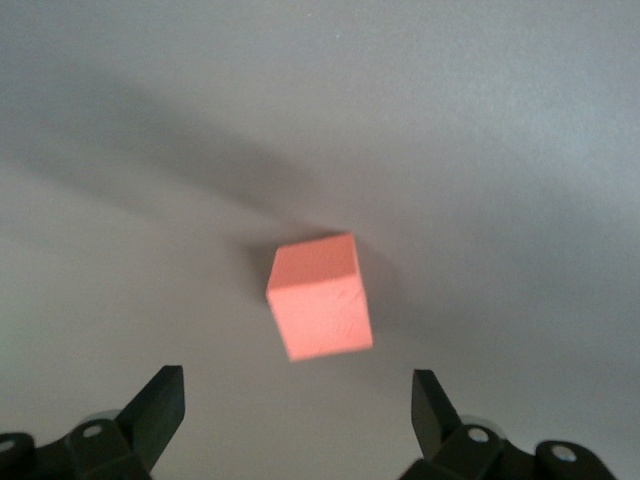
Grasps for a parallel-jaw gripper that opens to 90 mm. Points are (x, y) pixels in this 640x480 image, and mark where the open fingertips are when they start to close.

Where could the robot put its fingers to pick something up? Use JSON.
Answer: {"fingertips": [[260, 274], [382, 297]]}

